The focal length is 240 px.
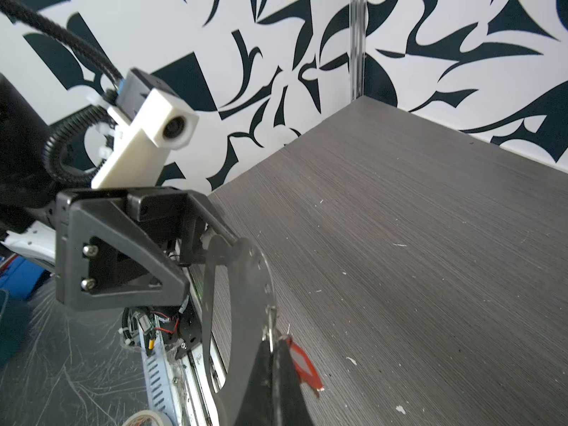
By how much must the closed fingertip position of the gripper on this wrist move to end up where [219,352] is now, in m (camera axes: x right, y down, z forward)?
(-0.107, 0.176, 0.315)

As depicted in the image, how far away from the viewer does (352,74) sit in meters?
0.811

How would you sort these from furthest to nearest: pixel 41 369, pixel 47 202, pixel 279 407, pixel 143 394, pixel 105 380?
pixel 41 369
pixel 105 380
pixel 143 394
pixel 47 202
pixel 279 407

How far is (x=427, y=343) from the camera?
1.177 feet

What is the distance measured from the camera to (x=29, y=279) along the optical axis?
577 mm

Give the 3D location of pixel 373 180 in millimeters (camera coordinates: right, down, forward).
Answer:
(208, -71, 575)

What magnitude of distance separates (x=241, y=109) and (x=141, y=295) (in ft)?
2.028

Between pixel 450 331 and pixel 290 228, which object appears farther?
pixel 290 228

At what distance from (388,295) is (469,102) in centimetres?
49.5

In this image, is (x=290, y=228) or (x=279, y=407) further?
(x=290, y=228)

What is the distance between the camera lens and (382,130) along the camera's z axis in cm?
68.0

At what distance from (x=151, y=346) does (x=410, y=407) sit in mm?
406

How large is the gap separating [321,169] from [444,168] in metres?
0.273

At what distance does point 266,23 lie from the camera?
0.594 m

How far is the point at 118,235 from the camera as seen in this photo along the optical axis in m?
0.137

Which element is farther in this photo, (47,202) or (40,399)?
(40,399)

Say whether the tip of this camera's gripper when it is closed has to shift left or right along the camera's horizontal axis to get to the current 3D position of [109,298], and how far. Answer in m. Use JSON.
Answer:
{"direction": "left", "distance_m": 0.105}

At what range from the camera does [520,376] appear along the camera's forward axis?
0.320 m

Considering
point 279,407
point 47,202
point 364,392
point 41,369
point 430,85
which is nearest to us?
point 279,407

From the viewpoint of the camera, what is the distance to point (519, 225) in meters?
0.439

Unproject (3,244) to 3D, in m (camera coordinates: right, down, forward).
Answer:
(-0.304, 0.031, 0.242)

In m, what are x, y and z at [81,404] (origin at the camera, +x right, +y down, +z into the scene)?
(-0.354, 0.314, 0.396)

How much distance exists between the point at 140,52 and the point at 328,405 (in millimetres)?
687

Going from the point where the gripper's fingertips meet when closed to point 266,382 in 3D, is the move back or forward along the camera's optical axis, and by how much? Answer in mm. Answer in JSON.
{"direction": "back", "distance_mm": 25}

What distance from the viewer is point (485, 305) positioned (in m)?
0.374

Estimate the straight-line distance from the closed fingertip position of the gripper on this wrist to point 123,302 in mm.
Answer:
111

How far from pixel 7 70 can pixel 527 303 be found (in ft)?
2.988
